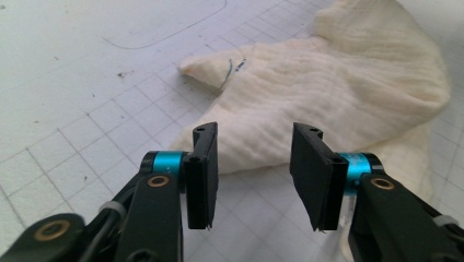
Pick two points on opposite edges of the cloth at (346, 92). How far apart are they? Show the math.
True size ≈ 20.3 cm
Edges: (178, 68), (445, 106)
Apparent size = sqrt((445 - 178)^2 + (106 - 68)^2) = 270 px
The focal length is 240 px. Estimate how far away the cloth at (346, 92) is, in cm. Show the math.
Depth = focal length * true size / apparent size = 240 * 20.3 / 270 = 18.0 cm
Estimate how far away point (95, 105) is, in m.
0.172
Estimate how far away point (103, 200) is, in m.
0.134
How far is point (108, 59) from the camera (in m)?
0.200
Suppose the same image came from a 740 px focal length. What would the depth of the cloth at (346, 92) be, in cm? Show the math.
Depth = focal length * true size / apparent size = 740 * 20.3 / 270 = 55.6 cm
